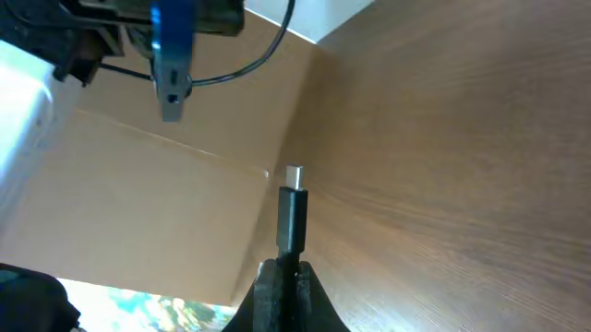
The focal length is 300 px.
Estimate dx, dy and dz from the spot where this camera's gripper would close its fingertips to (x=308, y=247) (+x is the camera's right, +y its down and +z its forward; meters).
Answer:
(0.029, 0.115, 0.447)

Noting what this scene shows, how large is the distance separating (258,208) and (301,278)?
0.789 meters

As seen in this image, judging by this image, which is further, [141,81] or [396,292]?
[141,81]

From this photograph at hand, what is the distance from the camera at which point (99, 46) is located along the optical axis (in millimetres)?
252

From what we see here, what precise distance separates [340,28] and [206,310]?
253.9 cm

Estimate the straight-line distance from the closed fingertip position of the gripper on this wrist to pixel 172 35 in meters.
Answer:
0.074

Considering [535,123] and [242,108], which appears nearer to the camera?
[535,123]

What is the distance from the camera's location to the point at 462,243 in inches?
11.04

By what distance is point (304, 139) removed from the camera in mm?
732

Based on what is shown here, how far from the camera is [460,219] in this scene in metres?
0.291

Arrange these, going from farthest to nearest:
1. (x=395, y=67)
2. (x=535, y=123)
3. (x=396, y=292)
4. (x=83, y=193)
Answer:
(x=83, y=193) → (x=395, y=67) → (x=396, y=292) → (x=535, y=123)

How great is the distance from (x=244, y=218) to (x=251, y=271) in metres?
0.150

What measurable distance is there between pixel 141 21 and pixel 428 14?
41.5 cm

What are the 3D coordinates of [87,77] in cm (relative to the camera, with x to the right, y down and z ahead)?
(-18.0, -7.6, 26.0)

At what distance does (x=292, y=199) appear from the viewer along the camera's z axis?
0.303 ft

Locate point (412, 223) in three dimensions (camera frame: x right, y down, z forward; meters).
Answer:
(0.137, 0.068, 0.344)

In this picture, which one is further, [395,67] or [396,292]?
[395,67]

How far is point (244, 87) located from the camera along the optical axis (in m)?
0.821

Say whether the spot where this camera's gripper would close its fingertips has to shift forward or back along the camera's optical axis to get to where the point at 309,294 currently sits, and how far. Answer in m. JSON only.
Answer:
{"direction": "back", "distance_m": 0.026}

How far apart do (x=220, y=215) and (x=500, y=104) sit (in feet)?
2.270

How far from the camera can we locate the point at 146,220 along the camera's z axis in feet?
2.477

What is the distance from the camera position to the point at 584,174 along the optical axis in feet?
0.706

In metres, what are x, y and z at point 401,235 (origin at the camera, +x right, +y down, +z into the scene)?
(0.128, 0.084, 0.352)

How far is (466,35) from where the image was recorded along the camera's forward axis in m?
0.360

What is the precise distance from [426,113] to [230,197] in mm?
581

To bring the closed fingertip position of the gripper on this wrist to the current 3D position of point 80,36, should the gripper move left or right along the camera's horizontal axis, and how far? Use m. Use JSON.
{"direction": "left", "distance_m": 0.157}

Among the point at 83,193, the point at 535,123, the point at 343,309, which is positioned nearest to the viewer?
the point at 535,123
